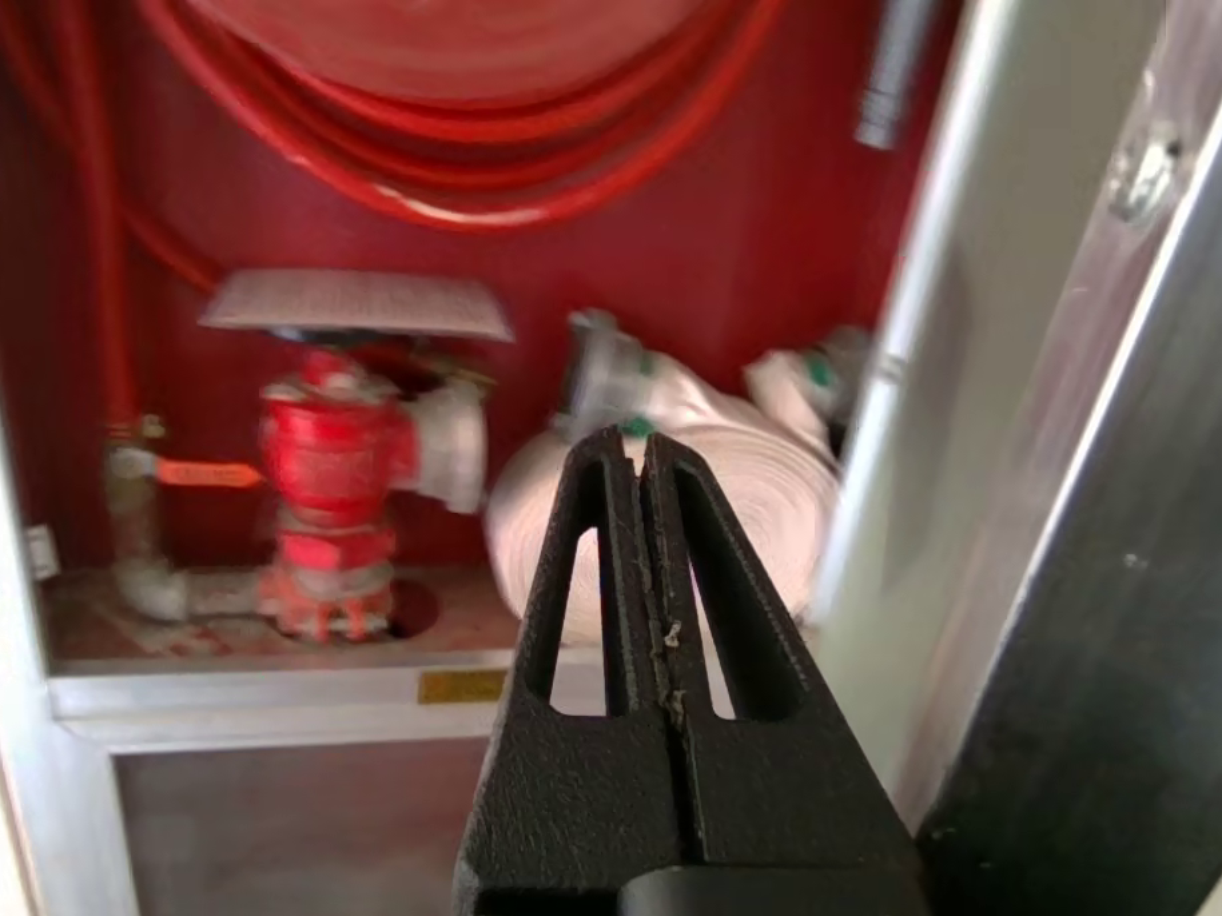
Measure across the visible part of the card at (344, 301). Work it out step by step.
Actual size ≈ 19.5 cm
Edges: (216, 296), (500, 309)
Apparent size = √((500 − 216)² + (309 − 296)²) = 284 px
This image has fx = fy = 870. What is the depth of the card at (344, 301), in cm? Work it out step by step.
Depth = focal length × actual size / apparent size = 870 × 19.5 / 284 = 59.7 cm
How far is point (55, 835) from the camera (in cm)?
69.0
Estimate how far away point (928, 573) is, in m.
0.552
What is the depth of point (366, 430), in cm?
63.1
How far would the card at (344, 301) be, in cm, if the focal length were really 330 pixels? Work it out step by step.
Depth = focal length × actual size / apparent size = 330 × 19.5 / 284 = 22.7 cm
